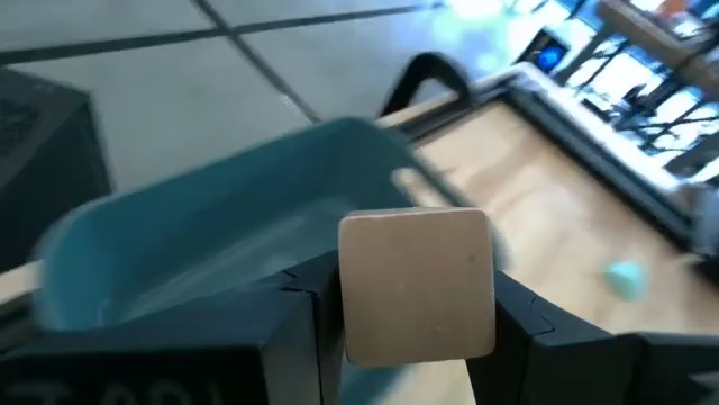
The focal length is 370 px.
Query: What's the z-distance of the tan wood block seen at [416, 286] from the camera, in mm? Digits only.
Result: 74
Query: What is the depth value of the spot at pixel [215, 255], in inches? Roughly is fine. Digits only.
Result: 9
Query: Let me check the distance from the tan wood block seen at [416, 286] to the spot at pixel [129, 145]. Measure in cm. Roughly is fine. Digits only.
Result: 141
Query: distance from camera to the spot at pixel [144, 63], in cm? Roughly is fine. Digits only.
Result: 147
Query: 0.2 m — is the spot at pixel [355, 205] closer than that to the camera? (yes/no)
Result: No
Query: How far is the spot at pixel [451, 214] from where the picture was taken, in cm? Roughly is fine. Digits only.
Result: 8
